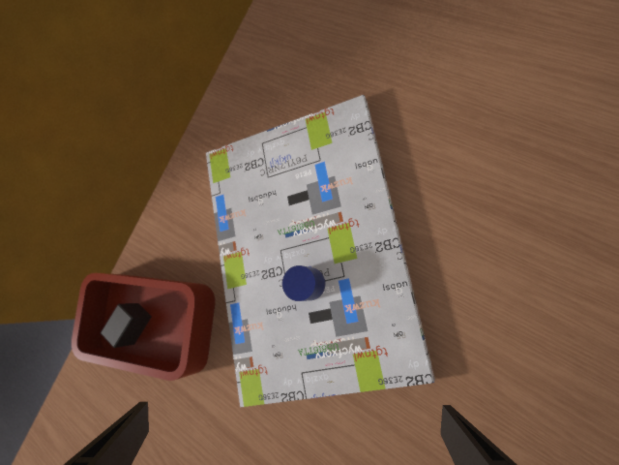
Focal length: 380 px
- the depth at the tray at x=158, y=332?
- 0.390 m
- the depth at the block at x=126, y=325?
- 0.371 m
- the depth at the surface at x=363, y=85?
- 0.355 m
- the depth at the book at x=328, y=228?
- 0.332 m
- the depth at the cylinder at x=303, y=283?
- 0.305 m
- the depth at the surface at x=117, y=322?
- 0.375 m
